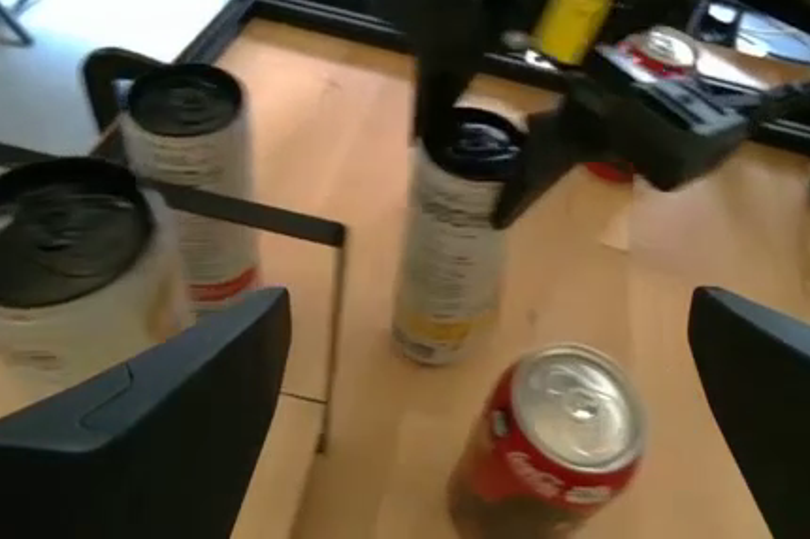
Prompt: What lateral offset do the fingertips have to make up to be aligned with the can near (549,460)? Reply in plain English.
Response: The side-to-side move that centers the gripper on the can near (549,460) is 3.5 cm to the right.

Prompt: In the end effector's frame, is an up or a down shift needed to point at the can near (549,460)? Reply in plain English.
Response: For pointing at the can near (549,460), the required vertical shift in the gripper's frame is down.

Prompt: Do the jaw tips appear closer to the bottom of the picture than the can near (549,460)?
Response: No.

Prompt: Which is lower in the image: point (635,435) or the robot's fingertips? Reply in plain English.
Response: Point (635,435) is lower in the image.

